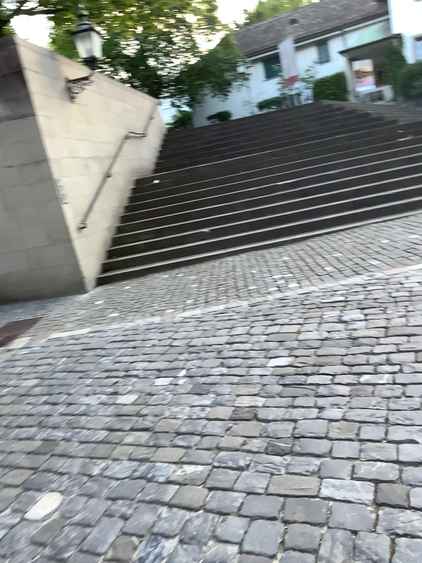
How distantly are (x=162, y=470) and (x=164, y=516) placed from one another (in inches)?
12.3

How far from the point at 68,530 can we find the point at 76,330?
10.4 ft

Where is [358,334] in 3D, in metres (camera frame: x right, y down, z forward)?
(1.01, 0.40, 3.20)

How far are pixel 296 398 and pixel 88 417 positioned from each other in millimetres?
1291

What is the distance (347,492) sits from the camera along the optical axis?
1796 mm

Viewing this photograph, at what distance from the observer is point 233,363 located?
3.25 meters

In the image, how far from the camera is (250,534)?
1.72 metres

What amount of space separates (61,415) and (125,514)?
1.20 meters

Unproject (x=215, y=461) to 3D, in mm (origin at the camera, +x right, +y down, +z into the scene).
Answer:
(25, 870, 2186)

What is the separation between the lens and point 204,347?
3.67 m

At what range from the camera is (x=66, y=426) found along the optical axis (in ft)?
9.37

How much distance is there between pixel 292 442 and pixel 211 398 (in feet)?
2.41

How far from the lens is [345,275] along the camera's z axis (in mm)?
4695

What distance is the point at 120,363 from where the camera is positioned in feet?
12.2

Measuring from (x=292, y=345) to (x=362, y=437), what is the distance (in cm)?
122

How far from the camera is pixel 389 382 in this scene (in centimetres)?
250

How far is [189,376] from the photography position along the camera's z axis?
320 centimetres

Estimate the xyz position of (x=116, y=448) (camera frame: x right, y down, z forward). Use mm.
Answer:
(-496, 919, 2486)
